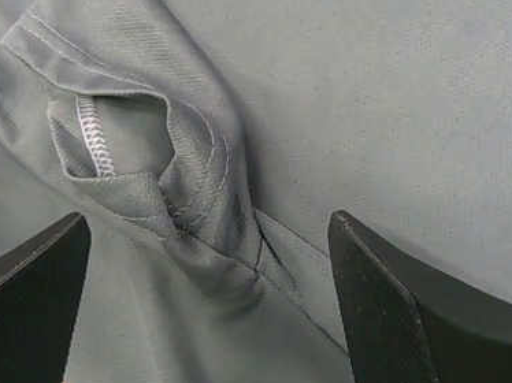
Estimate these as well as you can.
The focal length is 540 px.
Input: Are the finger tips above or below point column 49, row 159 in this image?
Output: below
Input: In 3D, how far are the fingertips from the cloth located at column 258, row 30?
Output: 0.084 m
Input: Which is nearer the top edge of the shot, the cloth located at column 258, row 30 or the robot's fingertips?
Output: the cloth located at column 258, row 30
